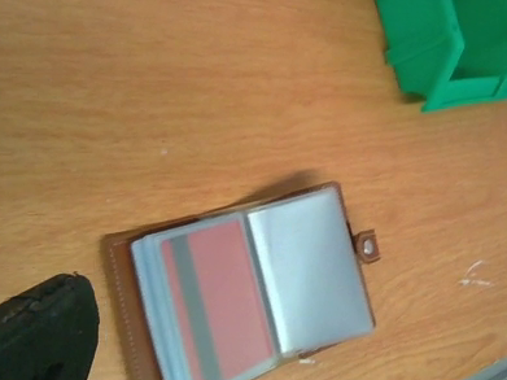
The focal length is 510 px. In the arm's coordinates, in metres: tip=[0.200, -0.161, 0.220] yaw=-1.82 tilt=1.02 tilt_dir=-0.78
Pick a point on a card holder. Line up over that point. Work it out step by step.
Card holder: pixel (288, 236)
Spot straight below the gripper: (59, 312)
Offset right in the picture ≈ 0.121 m
Offset up in the picture ≈ 0.049 m
Picture right, in the arm's axes = (cos(yaw), sin(yaw)) = (cos(-1.82), sin(-1.82)) = (-0.247, -0.969)
Picture up, in the arm's axes = (-sin(yaw), cos(yaw)) = (0.969, -0.247)
Move = offset right * picture right + offset up * picture up = 0.121 * (-0.247, -0.969) + 0.049 * (0.969, -0.247) = (0.018, -0.129) m
Goal = tip + move = (0.200, -0.161) + (0.018, -0.129) = (0.218, -0.290) m
Length of the move = sqrt(0.018^2 + (-0.129)^2) = 0.130 m
Lined up before moving (within 0.02 m)? 0.130 >= 0.02, so no
